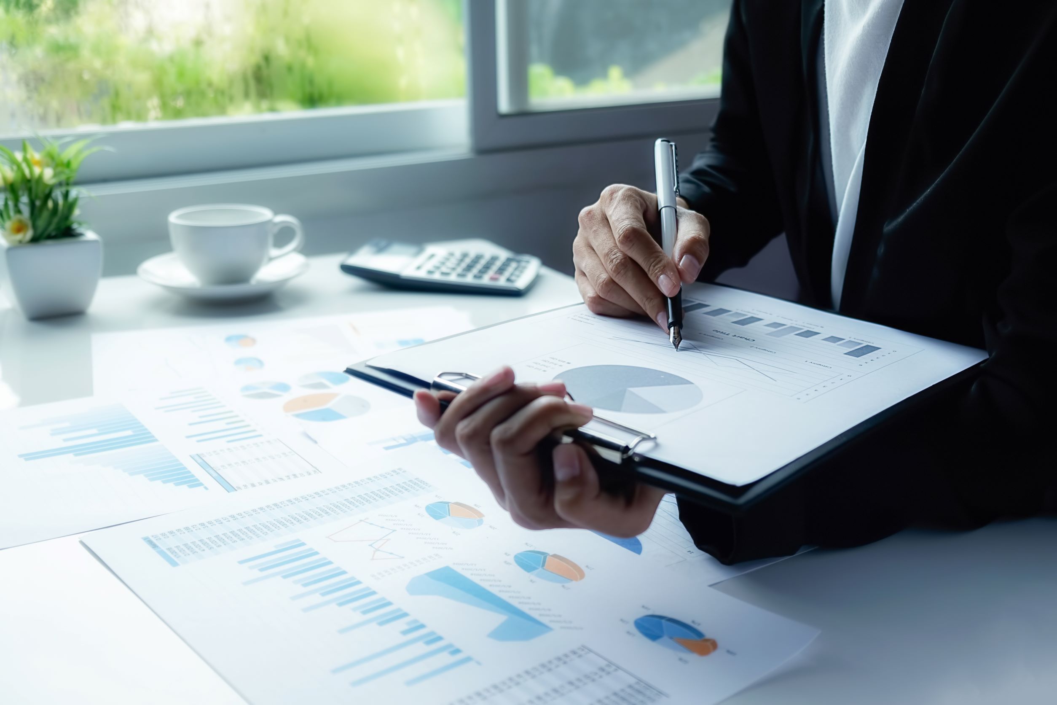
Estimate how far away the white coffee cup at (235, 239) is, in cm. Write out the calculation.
Opposite edges: (172, 245), (303, 236)
Actual size ≈ 14.8 cm
Size in pixels = √((303 − 172)² + (245 − 236)²) = 131 px
Focal length ≈ 910 px
Distance = focal length × actual size ÷ size in pixels = 910 × 14.8 ÷ 131 = 102.8 cm
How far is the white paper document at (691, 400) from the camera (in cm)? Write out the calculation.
Opposite edges: (368, 362), (983, 354)
Actual size ≈ 39.8 cm
Size in pixels = √((983 − 368)² + (362 − 354)²) = 615 px
Distance = focal length × actual size ÷ size in pixels = 910 × 39.8 ÷ 615 = 58.9 cm
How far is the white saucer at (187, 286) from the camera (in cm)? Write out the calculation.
Opposite edges: (137, 270), (306, 270)
Actual size ≈ 19.6 cm
Size in pixels = 306 − 137 = 169 px
Distance = focal length × actual size ÷ size in pixels = 910 × 19.6 ÷ 169 = 105.5 cm
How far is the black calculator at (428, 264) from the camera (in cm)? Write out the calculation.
Opposite edges: (343, 260), (538, 271)
Actual size ≈ 24.1 cm
Size in pixels = √((538 − 343)² + (271 − 260)²) = 195 px
Distance = focal length × actual size ÷ size in pixels = 910 × 24.1 ÷ 195 = 112.5 cm
